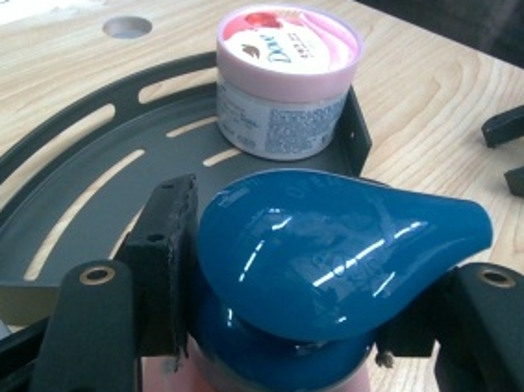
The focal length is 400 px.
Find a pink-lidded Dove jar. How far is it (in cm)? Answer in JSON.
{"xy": [287, 49], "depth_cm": 25.4}
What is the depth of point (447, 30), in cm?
116.8
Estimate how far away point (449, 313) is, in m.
0.07
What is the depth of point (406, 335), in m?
0.08
